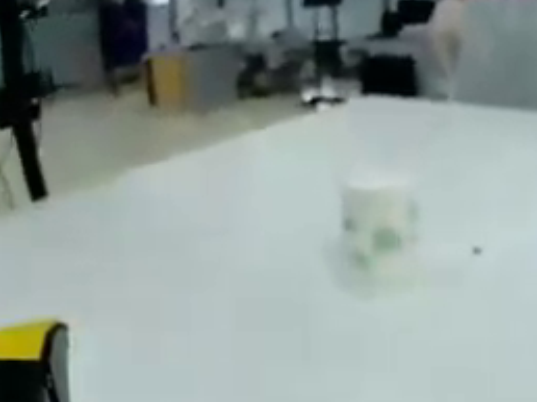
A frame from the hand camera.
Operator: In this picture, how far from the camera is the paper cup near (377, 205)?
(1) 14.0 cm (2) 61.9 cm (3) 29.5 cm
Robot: 3
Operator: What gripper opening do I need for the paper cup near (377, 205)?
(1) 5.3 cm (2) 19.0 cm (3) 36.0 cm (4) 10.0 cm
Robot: 1
